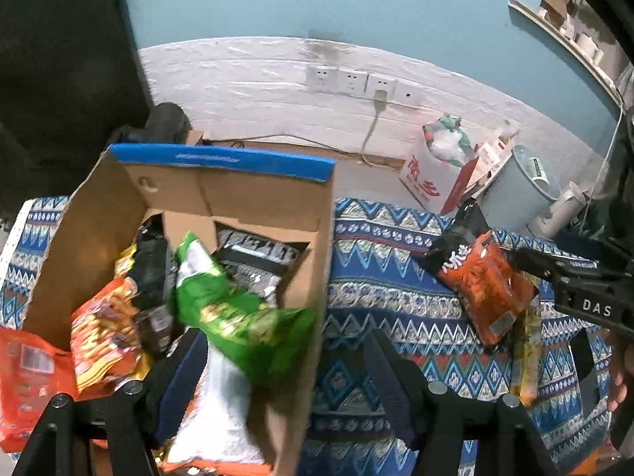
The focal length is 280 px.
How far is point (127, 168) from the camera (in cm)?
25.0
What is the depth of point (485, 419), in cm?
5.6
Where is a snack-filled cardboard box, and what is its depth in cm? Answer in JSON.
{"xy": [274, 195], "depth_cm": 25.6}
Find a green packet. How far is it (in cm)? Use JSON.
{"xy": [262, 338], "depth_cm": 18.1}
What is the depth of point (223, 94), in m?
0.72
